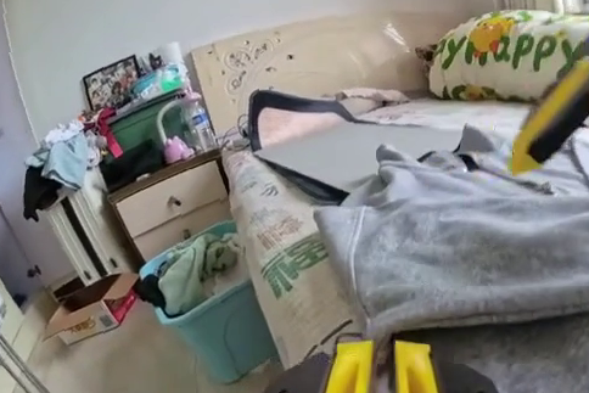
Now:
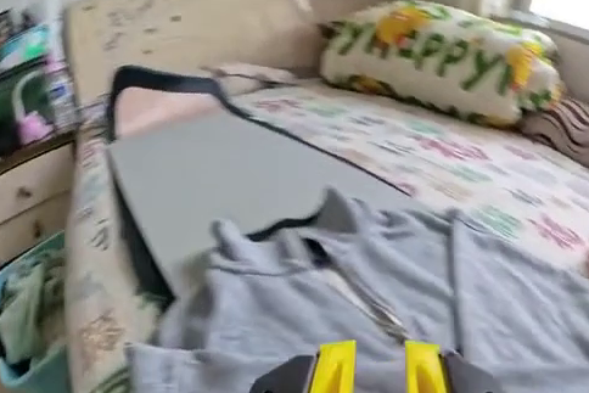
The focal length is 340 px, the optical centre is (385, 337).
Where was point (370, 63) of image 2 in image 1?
[472, 72]
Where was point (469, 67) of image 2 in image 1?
[559, 58]
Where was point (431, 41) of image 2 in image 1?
[522, 42]
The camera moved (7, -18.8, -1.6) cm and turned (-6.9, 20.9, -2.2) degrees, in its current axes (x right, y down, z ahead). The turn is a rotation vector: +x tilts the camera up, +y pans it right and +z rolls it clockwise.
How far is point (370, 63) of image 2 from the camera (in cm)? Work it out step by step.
Same point in image 1: (472, 72)
Lens distortion: too large to triangulate
Estimated depth ≈ 148.6 cm
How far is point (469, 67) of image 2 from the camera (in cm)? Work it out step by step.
Same point in image 1: (559, 58)
Lens distortion: too large to triangulate
Estimated depth ≈ 128.8 cm
